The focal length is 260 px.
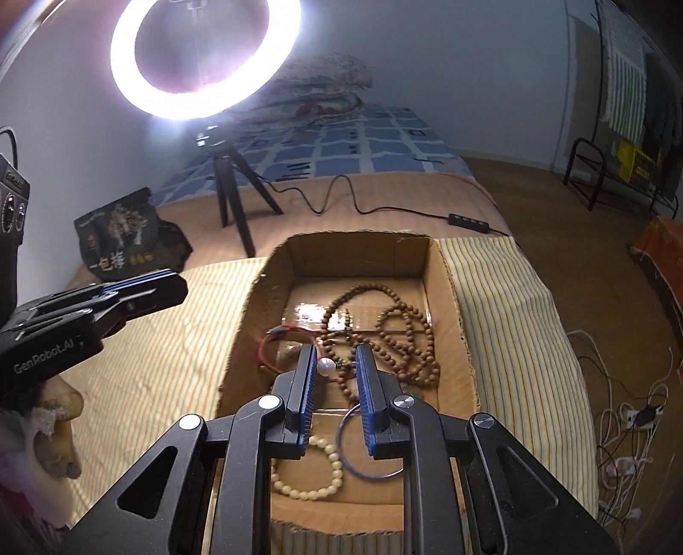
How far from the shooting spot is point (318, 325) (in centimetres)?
26.5

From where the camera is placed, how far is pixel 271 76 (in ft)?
0.799

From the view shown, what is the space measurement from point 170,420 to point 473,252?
0.416 meters

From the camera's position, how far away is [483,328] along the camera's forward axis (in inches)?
9.53

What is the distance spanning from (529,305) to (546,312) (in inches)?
1.20

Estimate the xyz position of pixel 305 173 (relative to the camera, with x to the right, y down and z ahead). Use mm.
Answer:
(-73, -265, 590)

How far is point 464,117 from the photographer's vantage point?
47.84 inches

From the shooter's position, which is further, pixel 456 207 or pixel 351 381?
pixel 456 207

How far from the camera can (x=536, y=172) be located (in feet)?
4.133

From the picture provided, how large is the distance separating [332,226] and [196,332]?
25.2 cm

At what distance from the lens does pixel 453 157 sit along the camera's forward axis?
1.994 ft

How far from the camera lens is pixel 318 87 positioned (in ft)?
2.699

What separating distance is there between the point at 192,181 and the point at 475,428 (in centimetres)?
88.2

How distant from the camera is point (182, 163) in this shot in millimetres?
882

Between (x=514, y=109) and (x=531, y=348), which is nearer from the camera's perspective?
(x=531, y=348)

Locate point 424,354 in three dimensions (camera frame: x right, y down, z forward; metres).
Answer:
(0.080, 0.063, 0.222)

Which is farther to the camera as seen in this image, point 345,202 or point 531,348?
point 345,202

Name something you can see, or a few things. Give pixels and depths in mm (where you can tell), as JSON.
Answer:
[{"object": "cream bead bracelet", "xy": [328, 474]}, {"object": "thin blue ring", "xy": [372, 465]}, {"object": "dark printed bag", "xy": [124, 230], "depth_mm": 312}, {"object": "shallow cardboard box", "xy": [452, 299], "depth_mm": 204}, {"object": "white pearl", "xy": [326, 366]}, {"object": "red cord", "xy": [271, 337]}]
